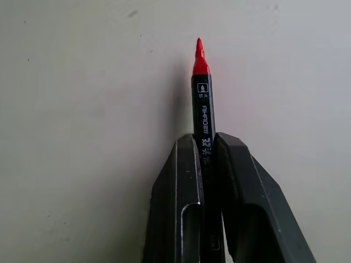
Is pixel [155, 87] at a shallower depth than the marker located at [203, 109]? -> no
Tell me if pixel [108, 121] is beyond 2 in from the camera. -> yes
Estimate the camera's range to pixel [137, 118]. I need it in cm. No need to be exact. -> 12
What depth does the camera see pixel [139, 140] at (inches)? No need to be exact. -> 4
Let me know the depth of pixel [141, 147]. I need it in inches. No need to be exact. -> 4
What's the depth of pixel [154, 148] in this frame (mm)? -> 112
